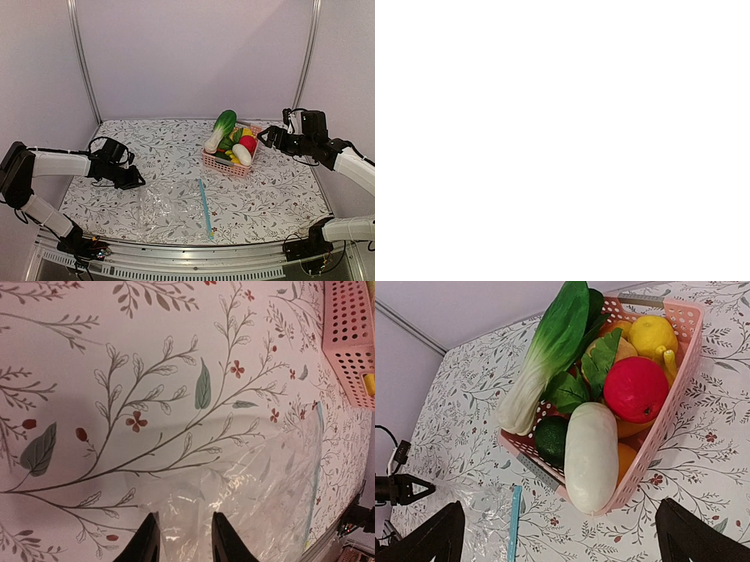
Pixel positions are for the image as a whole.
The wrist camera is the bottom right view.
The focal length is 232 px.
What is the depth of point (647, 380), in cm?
23.0
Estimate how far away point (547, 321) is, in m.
0.297
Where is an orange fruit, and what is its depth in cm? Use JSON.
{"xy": [626, 455], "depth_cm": 24.5}
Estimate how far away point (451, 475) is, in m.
0.499
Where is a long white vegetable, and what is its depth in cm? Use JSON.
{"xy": [591, 457], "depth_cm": 21.1}
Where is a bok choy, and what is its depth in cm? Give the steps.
Location: (542, 359)
Endpoints: (530, 346), (568, 366)
Size in the image = √((568 - 530)² + (366 - 346)²) = 43 px
Real size ≈ 5.9 cm
Depth = focal length × real size / size in the image = 232 × 5.9 / 43 = 31.8 cm
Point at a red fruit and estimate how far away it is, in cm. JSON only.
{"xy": [635, 389], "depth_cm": 23.0}
